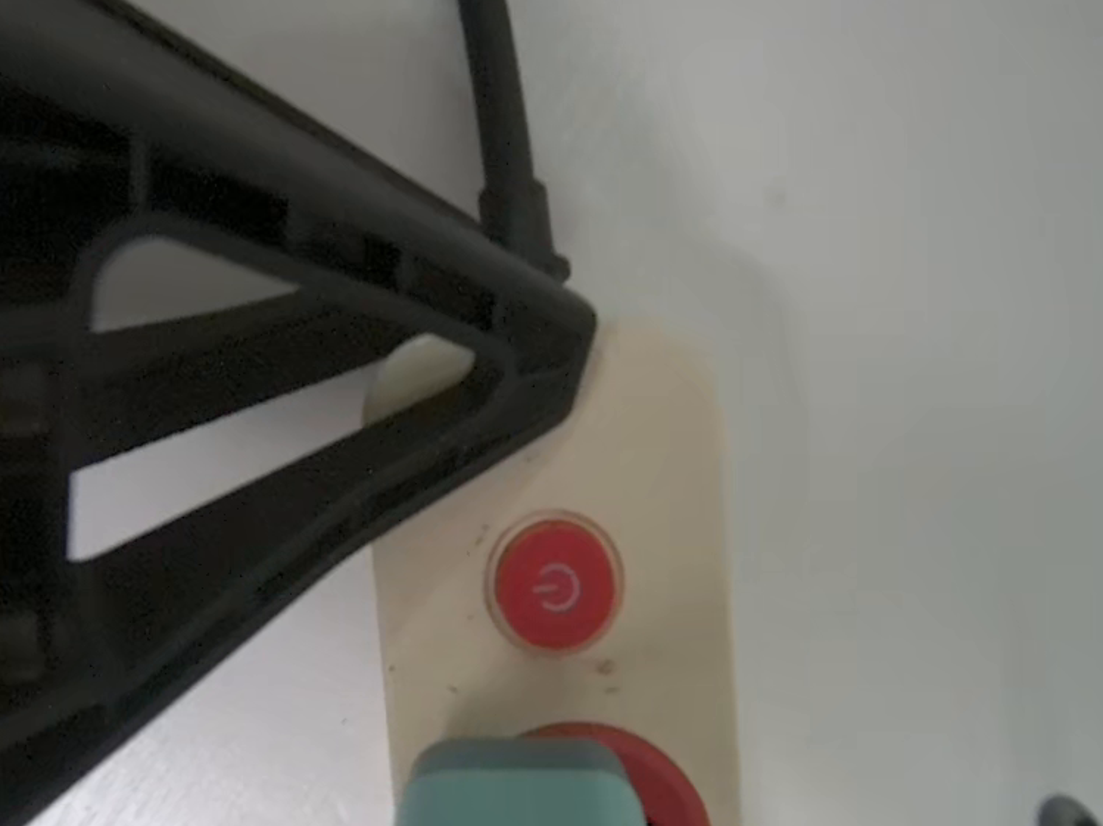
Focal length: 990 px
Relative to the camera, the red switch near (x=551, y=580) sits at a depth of 12.4 cm.
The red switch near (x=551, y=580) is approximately 1.6 cm in width.
